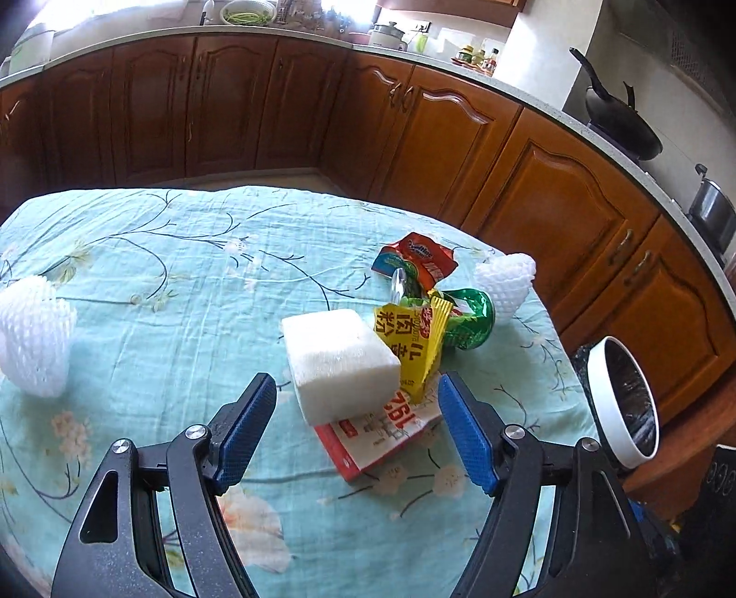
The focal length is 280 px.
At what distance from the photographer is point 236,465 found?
69 millimetres

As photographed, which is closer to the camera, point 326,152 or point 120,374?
point 120,374

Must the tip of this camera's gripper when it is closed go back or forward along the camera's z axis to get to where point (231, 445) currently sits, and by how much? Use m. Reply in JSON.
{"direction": "back", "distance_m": 0.061}

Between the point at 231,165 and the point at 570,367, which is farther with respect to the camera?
the point at 231,165

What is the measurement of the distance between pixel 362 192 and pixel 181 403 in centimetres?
115.5

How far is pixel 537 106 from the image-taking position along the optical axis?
0.472 meters

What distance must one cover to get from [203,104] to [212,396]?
3.939ft

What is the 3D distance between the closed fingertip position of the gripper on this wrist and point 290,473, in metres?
0.069

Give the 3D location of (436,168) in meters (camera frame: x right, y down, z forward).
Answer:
(0.264, -0.433, 0.820)

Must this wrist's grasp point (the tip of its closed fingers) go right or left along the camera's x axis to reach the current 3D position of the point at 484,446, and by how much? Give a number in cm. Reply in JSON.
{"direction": "right", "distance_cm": 3.7}

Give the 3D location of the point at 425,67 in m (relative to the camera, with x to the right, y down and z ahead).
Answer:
(0.238, -0.794, 0.693)

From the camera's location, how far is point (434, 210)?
2.886ft

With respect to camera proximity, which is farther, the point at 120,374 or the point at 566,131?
the point at 566,131

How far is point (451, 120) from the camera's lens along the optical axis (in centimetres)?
71.0

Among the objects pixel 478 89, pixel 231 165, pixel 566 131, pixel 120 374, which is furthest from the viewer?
pixel 231 165

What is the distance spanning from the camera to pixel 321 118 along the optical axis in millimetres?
1152

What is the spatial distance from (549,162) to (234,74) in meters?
1.144

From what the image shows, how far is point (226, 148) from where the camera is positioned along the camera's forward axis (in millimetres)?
1029

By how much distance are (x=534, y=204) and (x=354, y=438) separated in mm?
732

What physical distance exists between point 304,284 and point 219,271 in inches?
2.83

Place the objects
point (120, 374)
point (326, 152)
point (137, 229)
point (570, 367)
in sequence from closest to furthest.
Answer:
1. point (120, 374)
2. point (137, 229)
3. point (570, 367)
4. point (326, 152)

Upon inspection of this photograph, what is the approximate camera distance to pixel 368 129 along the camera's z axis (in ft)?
3.304

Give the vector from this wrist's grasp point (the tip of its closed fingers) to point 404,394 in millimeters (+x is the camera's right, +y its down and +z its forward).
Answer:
(29, 19, 27)

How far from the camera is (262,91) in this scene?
910 mm

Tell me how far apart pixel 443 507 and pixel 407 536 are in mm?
31

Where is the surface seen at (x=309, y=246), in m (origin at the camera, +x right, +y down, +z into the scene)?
(-0.043, -0.053, 0.265)

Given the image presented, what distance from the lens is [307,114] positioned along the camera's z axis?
1100mm
